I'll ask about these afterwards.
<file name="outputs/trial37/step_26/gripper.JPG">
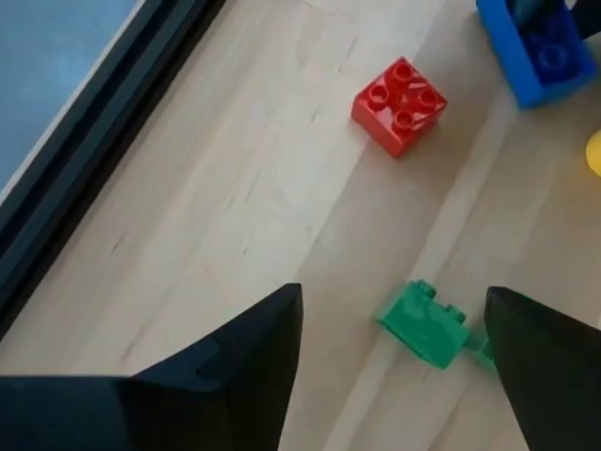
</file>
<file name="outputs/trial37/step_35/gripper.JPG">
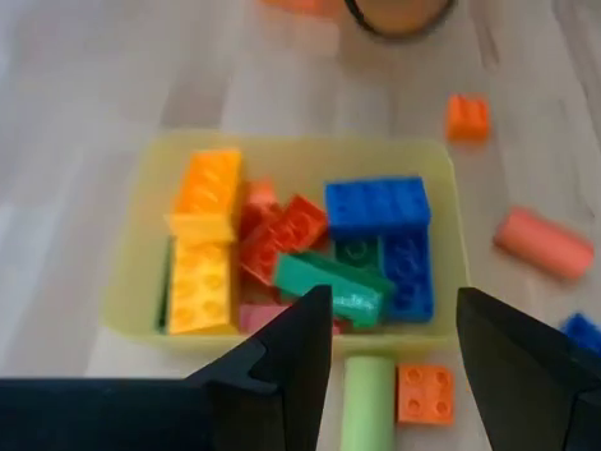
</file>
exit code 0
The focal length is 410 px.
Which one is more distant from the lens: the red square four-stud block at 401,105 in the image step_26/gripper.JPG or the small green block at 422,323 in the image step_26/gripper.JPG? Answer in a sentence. Of the pair the red square four-stud block at 401,105 in the image step_26/gripper.JPG and the small green block at 422,323 in the image step_26/gripper.JPG, the one farther out is the red square four-stud block.
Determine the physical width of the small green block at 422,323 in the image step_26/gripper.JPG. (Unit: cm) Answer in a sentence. From the image, the width of the small green block at 422,323 in the image step_26/gripper.JPG is estimated at 2 cm.
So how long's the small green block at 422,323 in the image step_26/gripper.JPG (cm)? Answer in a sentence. A ruler laid along the small green block at 422,323 in the image step_26/gripper.JPG would read about 3 cm.
